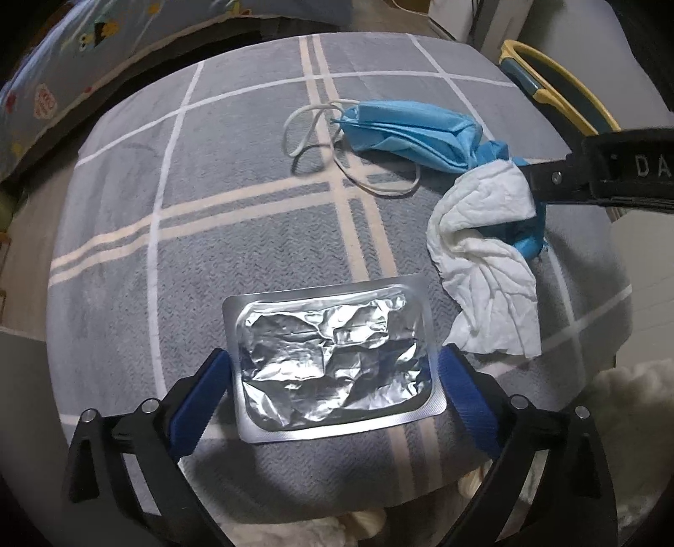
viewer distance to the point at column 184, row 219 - 13.4 cm
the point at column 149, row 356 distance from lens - 11.0 cm
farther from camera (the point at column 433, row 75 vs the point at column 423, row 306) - The point at column 433, row 75
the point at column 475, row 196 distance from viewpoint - 10.7 cm
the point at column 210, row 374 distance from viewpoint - 8.8 cm
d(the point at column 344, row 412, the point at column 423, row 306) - 6.3 cm
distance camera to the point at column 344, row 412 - 10.6 cm
